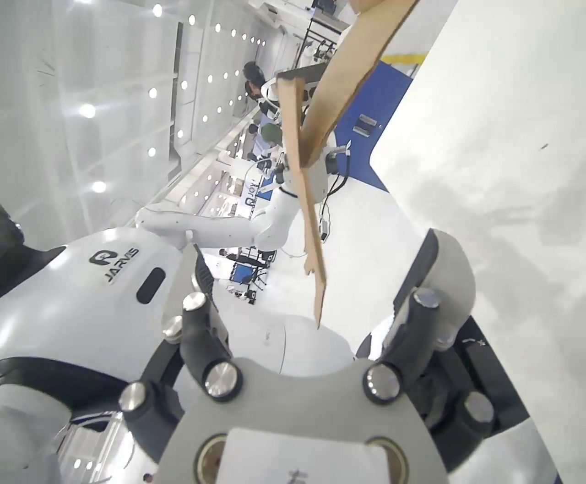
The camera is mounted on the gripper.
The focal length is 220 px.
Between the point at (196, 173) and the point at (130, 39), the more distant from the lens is the point at (196, 173).
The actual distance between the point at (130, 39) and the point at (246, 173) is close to 3.45 m.
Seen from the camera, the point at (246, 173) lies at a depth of 5.99 m.
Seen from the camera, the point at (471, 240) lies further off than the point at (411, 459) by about 0.28 m.
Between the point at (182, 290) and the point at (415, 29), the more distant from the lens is the point at (415, 29).
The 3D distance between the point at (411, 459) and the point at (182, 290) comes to 0.09 m.
